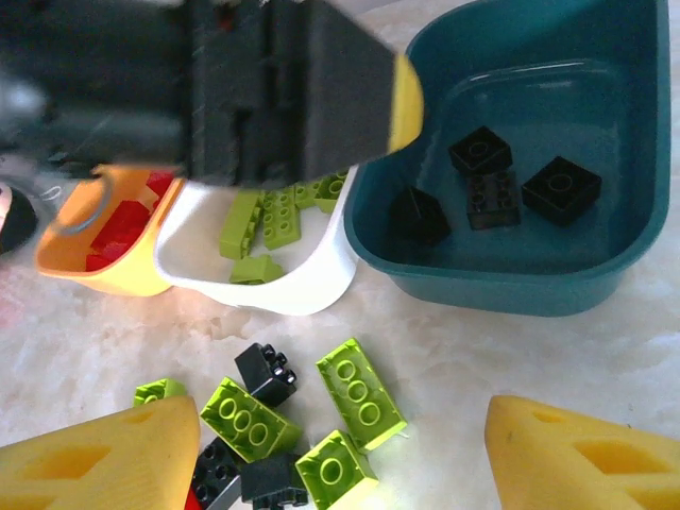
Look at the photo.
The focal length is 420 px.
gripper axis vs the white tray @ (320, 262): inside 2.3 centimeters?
No.
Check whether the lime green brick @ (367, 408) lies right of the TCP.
Yes.
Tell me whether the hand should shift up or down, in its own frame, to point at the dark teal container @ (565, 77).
Up.
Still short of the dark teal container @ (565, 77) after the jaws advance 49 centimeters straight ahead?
No.
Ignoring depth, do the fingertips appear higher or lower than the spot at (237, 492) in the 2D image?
Higher.
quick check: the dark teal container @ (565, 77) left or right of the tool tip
Right.
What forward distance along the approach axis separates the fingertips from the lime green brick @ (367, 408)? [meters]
0.115 meters.
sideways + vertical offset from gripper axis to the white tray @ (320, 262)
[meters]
0.012 meters to the left, 0.041 meters down.
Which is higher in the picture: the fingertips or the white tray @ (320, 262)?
The white tray @ (320, 262).
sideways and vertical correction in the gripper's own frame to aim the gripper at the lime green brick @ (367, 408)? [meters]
0.016 meters to the right, 0.114 meters down.
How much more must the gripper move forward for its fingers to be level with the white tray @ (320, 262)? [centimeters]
16.1 centimeters.
